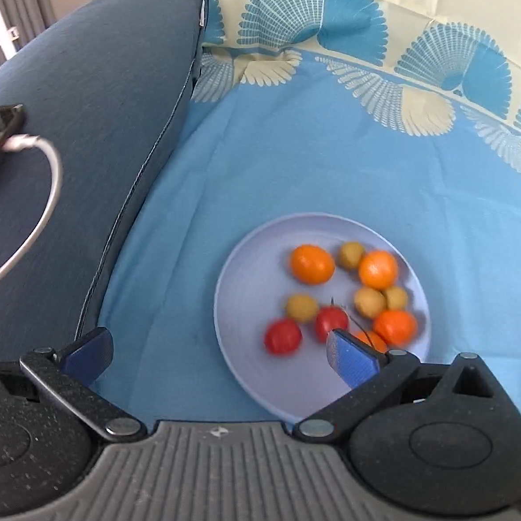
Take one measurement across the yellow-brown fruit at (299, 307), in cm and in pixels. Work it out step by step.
Actual size ~ 2.7 cm
Endpoints: (286, 303), (316, 313)
Size in pixels = sqrt((316 - 286)**2 + (313 - 303)**2) = 32 px
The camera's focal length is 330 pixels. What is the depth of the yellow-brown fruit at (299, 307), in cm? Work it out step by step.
Distance from the camera = focal length * actual size / size in pixels = 330 * 2.7 / 32 = 27.8 cm
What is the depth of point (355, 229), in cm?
30.5
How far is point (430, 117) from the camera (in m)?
0.429
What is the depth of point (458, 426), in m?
0.050
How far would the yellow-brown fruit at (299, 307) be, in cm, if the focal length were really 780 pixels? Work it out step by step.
Distance from the camera = focal length * actual size / size in pixels = 780 * 2.7 / 32 = 65.8 cm
